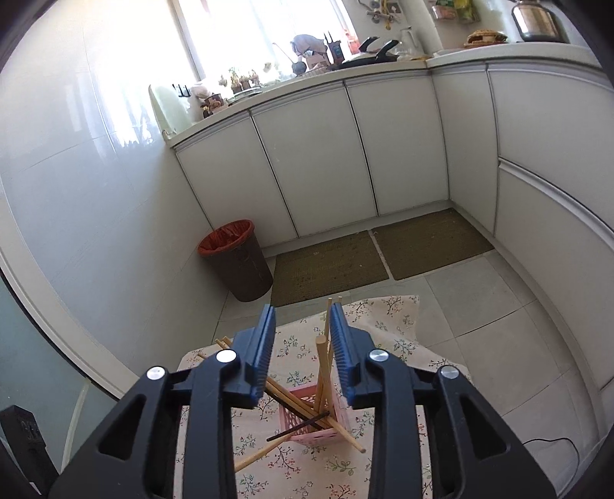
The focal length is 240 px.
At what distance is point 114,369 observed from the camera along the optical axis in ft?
1.09

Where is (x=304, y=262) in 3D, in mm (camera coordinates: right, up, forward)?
(11, -42, 1130)

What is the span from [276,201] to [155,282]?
627 millimetres

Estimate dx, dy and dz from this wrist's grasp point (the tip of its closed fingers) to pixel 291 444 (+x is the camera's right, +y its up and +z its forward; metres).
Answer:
(-0.019, -0.267, 0.158)

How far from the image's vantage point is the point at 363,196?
104.1 cm

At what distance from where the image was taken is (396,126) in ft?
2.76

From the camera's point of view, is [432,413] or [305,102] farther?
[305,102]

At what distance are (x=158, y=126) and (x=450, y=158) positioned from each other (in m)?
1.33

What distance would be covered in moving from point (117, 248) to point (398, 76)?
3.921 feet

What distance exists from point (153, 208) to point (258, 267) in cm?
49.4

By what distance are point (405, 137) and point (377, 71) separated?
0.32m

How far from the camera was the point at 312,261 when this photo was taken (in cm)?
111.8

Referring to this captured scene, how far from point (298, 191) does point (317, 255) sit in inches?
12.60

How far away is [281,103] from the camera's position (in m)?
0.81

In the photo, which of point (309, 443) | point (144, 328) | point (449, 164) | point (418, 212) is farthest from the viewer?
point (418, 212)

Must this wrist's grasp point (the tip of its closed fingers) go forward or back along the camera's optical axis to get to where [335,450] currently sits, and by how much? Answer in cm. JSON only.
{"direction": "forward", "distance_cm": 13.1}

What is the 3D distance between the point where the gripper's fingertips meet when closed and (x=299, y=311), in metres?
0.78

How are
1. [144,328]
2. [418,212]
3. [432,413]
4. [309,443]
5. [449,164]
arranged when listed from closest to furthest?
[432,413], [309,443], [144,328], [449,164], [418,212]

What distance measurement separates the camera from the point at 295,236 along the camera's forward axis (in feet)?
3.84

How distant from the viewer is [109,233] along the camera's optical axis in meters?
0.52

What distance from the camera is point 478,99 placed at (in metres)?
0.49

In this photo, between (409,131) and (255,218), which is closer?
(409,131)

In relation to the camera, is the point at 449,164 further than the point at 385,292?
Yes

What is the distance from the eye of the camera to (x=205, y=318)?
2.935 feet

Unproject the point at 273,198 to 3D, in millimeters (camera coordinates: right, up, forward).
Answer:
(-134, 252, 1048)

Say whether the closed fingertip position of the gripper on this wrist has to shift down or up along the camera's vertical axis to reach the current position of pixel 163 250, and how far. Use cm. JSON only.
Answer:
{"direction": "up", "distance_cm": 5.0}

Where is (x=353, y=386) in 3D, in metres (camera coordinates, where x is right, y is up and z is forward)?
(0.017, -0.045, 0.071)
